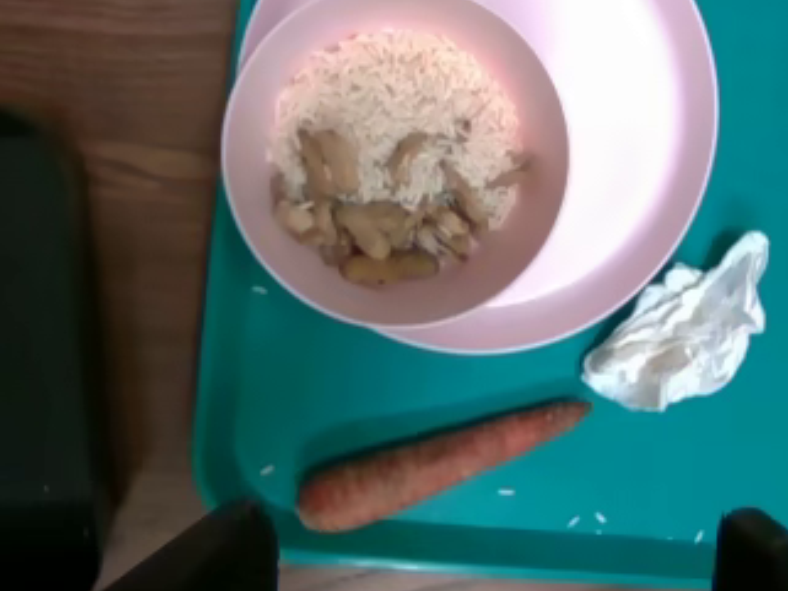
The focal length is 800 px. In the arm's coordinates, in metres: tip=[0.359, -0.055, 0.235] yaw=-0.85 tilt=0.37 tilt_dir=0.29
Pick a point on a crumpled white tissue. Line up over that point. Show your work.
Crumpled white tissue: at (678, 324)
Spot straight below the gripper: (406, 276)
Offset right in the image ~ 0.113 m
Offset up in the image ~ -0.024 m
Image right, in the arm's axes = (cos(yaw), sin(yaw)) = (cos(-0.85), sin(-0.85)) = (0.660, -0.751)
Image up, in the arm's axes = (-sin(yaw), cos(yaw)) = (0.751, 0.660)
Move = offset right * image right + offset up * image up = 0.113 * (0.660, -0.751) + (-0.024) * (0.751, 0.660) = (0.057, -0.101) m
Goal = tip + move = (0.359, -0.055) + (0.057, -0.101) = (0.416, -0.156) m
Distance to move = sqrt(0.057**2 + (-0.101)**2) = 0.116 m
Lined up before moving (within 0.02 m)? 0.116 >= 0.02, so no
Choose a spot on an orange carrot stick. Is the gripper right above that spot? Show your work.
Orange carrot stick: at (443, 464)
Spot straight below the gripper: (406, 276)
Offset right in the image ~ 0.015 m
Offset up in the image ~ -0.080 m
Image right, in the arm's axes = (cos(yaw), sin(yaw)) = (cos(-0.85), sin(-0.85)) = (0.660, -0.751)
Image up, in the arm's axes = (-sin(yaw), cos(yaw)) = (0.751, 0.660)
Move = offset right * image right + offset up * image up = 0.015 * (0.660, -0.751) + (-0.080) * (0.751, 0.660) = (-0.050, -0.064) m
Goal = tip + move = (0.359, -0.055) + (-0.050, -0.064) = (0.309, -0.119) m
Distance to move = sqrt((-0.050)**2 + (-0.064)**2) = 0.081 m
Lined up (within 0.02 m)? 0.081 >= 0.02, so no
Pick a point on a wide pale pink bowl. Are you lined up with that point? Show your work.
Wide pale pink bowl: at (619, 35)
Spot straight below the gripper: (406, 276)
Offset right in the image ~ 0.087 m
Offset up in the image ~ 0.094 m
Image right, in the arm's axes = (cos(yaw), sin(yaw)) = (cos(-0.85), sin(-0.85)) = (0.660, -0.751)
Image up, in the arm's axes = (-sin(yaw), cos(yaw)) = (0.751, 0.660)
Move = offset right * image right + offset up * image up = 0.087 * (0.660, -0.751) + 0.094 * (0.751, 0.660) = (0.128, -0.003) m
Goal = tip + move = (0.359, -0.055) + (0.128, -0.003) = (0.487, -0.058) m
Distance to move = sqrt(0.128**2 + (-0.003)**2) = 0.128 m
Lined up (within 0.02 m)? 0.128 >= 0.02, so no
